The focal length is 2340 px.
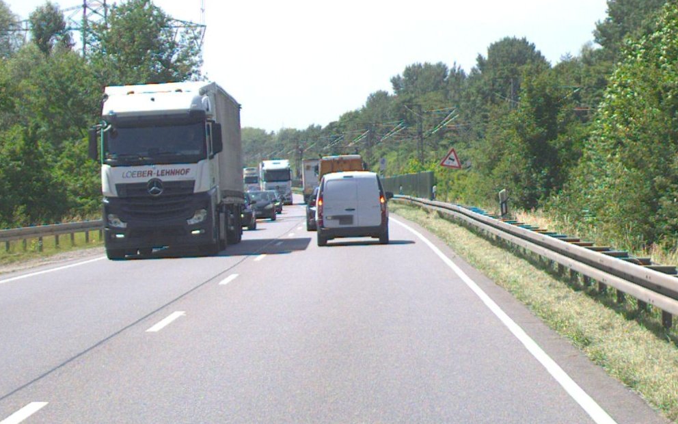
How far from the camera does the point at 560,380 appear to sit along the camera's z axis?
702 inches

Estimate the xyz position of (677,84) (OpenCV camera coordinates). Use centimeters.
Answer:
(604, -226, 4164)

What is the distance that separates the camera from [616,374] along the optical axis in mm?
18354

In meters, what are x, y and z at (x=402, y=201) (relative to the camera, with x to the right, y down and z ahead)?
(1.50, -0.24, 55.47)

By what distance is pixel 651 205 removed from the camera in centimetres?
4043

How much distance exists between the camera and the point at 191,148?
174 feet

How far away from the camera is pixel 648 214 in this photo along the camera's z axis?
4080cm

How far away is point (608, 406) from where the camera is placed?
619 inches

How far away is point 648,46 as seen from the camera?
1692 inches

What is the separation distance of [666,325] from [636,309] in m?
2.87

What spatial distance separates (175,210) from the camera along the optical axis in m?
53.2

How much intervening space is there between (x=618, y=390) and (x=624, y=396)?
2.03 ft

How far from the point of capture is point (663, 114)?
40.8 m

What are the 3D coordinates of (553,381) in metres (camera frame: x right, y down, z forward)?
(1.62, 1.27, 17.68)
